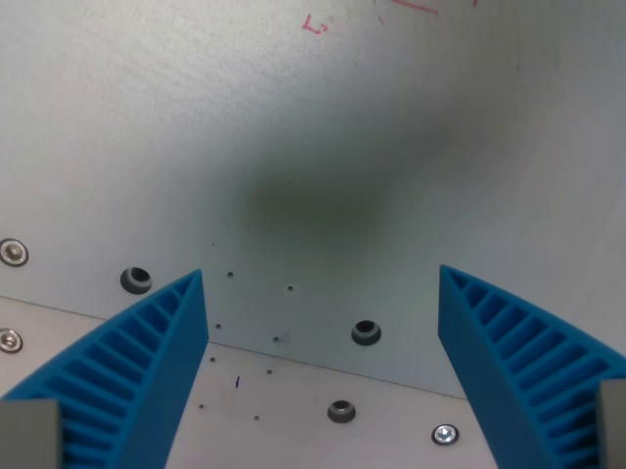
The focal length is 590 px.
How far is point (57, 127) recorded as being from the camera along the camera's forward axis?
43.7 centimetres

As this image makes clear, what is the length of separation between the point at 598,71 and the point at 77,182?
15.33 inches

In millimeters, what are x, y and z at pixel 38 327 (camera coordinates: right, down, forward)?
(-243, 76, 521)

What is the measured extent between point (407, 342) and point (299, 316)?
10.1 cm

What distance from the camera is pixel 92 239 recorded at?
481mm

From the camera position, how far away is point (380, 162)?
449 mm

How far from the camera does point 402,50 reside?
1.344 feet

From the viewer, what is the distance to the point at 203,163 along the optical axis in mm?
450

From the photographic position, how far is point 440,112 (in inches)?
16.97

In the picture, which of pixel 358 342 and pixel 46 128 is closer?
pixel 46 128

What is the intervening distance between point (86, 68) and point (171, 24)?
0.228 feet

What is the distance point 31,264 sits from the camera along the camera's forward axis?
1.611 feet

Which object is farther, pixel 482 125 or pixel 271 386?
pixel 271 386

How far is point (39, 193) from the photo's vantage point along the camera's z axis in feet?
1.516

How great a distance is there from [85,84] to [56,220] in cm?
11.5

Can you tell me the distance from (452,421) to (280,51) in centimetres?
38.4

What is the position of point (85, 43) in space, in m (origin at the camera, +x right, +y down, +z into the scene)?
(-0.158, -0.136, 0.409)

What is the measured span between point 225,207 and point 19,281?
0.622 feet

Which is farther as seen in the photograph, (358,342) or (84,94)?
(358,342)

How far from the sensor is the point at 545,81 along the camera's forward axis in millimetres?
421

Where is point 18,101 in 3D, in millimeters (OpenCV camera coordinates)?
(-214, -100, 428)
